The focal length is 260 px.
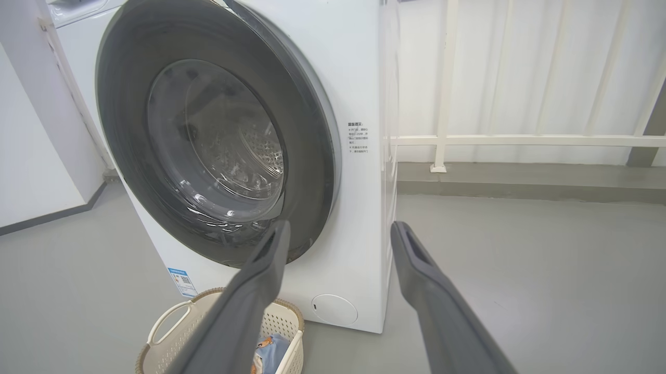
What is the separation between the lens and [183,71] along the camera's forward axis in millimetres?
413

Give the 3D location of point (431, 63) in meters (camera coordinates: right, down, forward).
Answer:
(0.396, -0.497, 0.997)

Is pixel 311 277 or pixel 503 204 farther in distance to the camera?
pixel 503 204

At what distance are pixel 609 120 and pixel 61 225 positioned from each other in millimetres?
2492

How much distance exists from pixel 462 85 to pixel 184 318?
1.198 meters

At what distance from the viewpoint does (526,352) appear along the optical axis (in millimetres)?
501

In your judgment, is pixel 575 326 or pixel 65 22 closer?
pixel 65 22

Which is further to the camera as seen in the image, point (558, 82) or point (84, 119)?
point (84, 119)

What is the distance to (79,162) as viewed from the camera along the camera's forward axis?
1.373 meters

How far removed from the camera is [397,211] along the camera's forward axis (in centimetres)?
104.1

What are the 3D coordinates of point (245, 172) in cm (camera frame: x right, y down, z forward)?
(-16.9, -3.1, 50.4)

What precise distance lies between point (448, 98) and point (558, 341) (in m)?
0.847

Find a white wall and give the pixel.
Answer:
(31,156)

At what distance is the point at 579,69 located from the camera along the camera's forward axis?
2.906 feet

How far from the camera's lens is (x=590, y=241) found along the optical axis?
767 millimetres

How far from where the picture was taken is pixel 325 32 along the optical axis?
31.9 cm

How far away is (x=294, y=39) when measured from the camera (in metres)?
0.333

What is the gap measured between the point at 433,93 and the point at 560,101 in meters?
0.480
